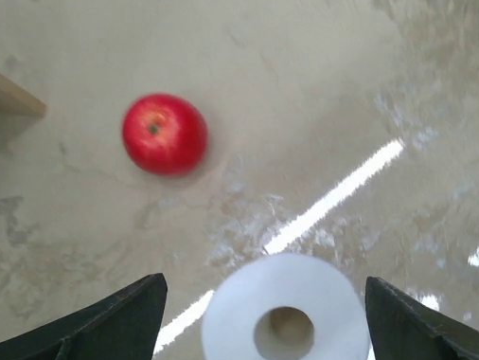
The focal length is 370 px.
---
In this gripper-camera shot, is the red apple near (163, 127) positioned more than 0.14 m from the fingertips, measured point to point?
yes
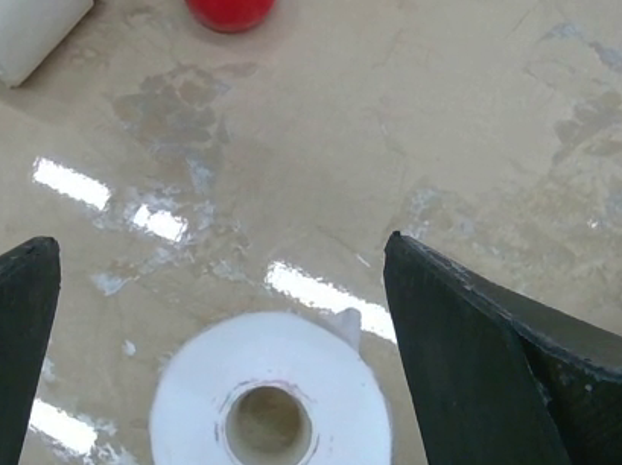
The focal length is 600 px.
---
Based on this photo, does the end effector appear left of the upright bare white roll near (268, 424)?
yes
